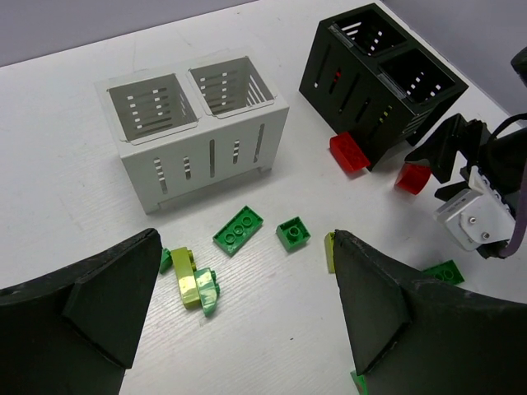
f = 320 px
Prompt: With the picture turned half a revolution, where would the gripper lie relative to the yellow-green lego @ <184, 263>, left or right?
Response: Left.

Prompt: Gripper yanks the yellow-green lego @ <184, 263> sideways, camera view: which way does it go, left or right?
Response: Right.

